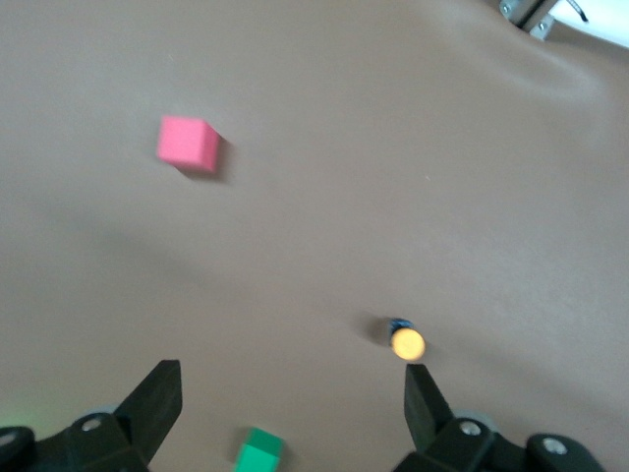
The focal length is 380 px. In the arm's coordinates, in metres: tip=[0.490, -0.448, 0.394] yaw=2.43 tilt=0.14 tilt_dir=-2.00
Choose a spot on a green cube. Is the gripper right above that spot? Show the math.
Green cube: at (259, 452)
Going straight down, the gripper lands at: (322, 295)
Error right in the image ≈ -0.087 m
Error up in the image ≈ -0.206 m
Image right, in the arm's axes = (cos(yaw), sin(yaw)) = (cos(2.43), sin(2.43)) = (-0.757, 0.653)
Image up, in the arm's axes = (-sin(yaw), cos(yaw)) = (-0.653, -0.757)
Move = error right × image right + error up × image up = -0.087 × (-0.757, 0.653) + (-0.206) × (-0.653, -0.757) = (0.200, 0.099) m
Goal = tip + move = (0.490, -0.448) + (0.200, 0.099) = (0.690, -0.349) m
Distance to move = √(0.200² + 0.099²) = 0.223 m
Lined up (within 0.02 m)? 0.223 ≥ 0.02, so no
